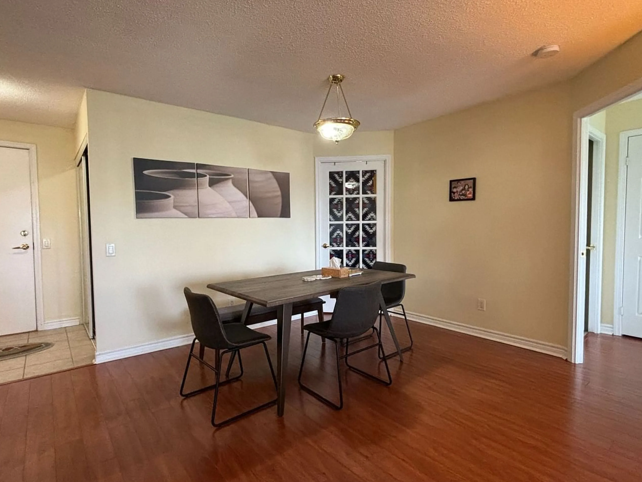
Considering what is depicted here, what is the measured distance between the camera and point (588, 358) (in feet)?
9.89

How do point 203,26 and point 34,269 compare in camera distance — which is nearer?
point 203,26

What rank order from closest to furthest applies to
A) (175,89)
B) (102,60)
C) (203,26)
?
1. (203,26)
2. (102,60)
3. (175,89)

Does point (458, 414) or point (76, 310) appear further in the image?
point (76, 310)

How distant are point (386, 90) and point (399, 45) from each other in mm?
793

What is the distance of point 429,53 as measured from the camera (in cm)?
238

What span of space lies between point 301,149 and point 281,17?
2471 millimetres

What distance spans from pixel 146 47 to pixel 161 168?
4.22 feet

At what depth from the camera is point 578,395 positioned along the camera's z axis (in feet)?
7.73

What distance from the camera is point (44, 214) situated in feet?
13.2

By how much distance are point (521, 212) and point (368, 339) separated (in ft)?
6.51

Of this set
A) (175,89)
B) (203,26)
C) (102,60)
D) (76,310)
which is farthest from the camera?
(76,310)

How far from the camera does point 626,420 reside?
6.72 ft

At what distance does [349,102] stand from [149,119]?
6.40 feet

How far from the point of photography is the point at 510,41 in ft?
7.35

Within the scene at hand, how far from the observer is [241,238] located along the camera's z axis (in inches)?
155

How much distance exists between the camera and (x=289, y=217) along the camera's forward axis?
4.33 metres

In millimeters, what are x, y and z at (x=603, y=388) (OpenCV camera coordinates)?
(2063, 1078, 2452)

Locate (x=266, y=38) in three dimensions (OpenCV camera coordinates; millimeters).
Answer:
(-350, -1300, 2190)

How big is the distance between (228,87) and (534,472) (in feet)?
11.0

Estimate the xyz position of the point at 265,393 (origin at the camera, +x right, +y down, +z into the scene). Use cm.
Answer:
(-40, 111, 247)

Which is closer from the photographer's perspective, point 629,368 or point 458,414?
point 458,414

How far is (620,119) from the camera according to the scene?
3.54 metres
